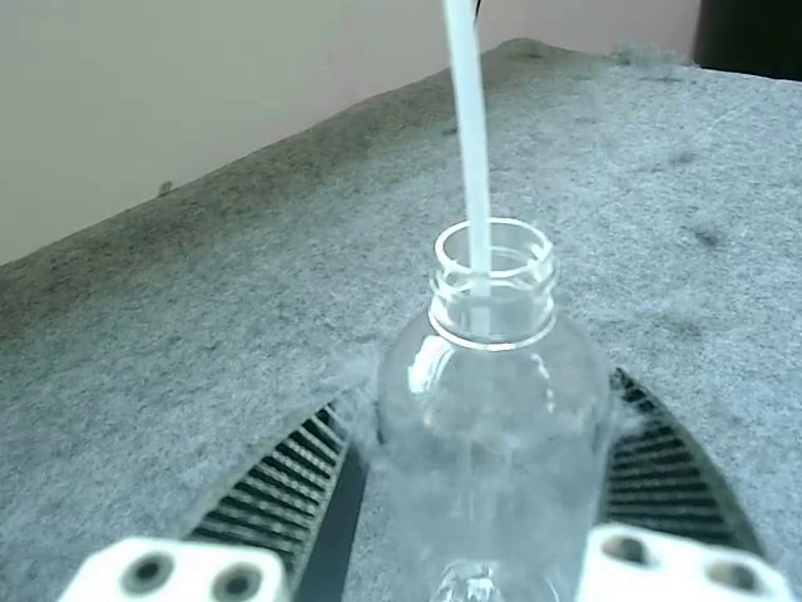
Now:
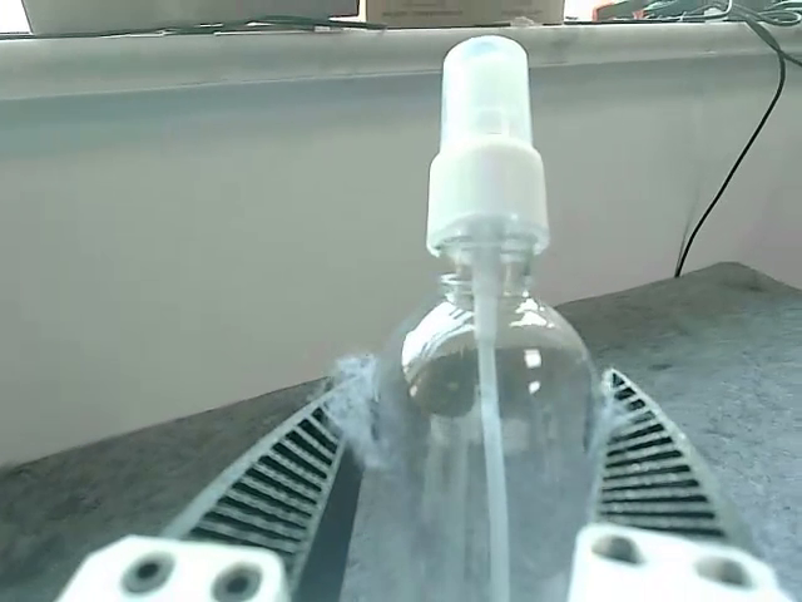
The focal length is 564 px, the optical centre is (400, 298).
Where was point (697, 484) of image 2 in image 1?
on the gripper
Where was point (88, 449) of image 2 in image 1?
out of view
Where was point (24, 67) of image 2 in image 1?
out of view
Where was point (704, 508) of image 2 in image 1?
on the gripper
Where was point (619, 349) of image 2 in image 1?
[417, 125]
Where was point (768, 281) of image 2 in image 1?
[547, 49]
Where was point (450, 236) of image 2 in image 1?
moved
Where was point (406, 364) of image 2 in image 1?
moved
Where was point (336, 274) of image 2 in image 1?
[106, 83]
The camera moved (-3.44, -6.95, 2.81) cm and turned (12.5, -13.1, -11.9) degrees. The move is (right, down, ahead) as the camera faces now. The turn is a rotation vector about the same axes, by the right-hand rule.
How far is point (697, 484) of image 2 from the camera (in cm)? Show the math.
Same point in image 1: it moves with the camera, so can't triangulate
Estimated depth: about 8.4 cm
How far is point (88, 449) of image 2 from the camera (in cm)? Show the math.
Same point in image 1: out of view, so can't triangulate
Estimated depth: about 40.2 cm
